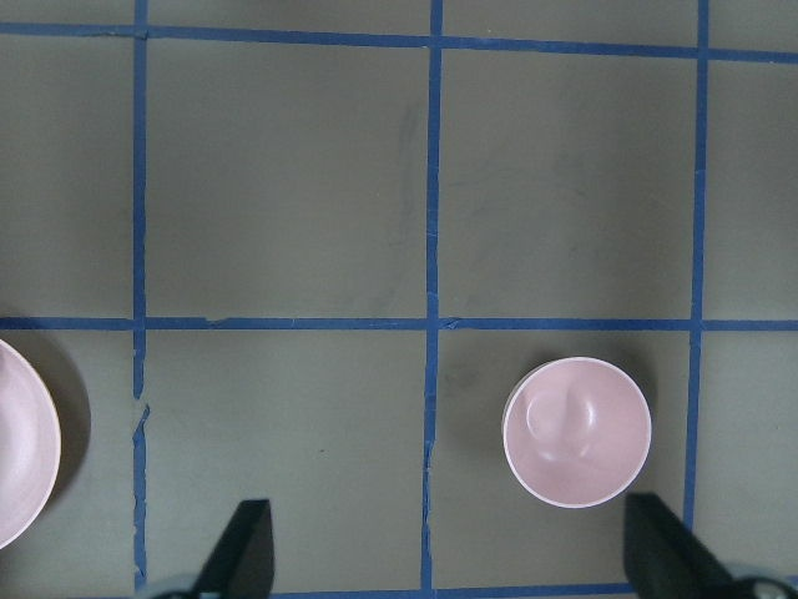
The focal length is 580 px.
* **jaw tips to the bowl near 577,418 forward along the gripper's pointing direction (millimeters):** 337
* **TCP lateral offset to the bowl near 577,418 (millimeters):** 138 to the right
